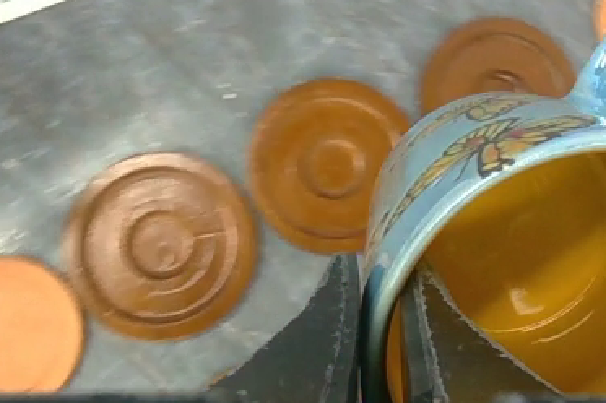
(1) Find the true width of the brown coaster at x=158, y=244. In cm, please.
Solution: 10.9 cm
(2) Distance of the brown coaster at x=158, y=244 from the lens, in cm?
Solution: 40.9 cm
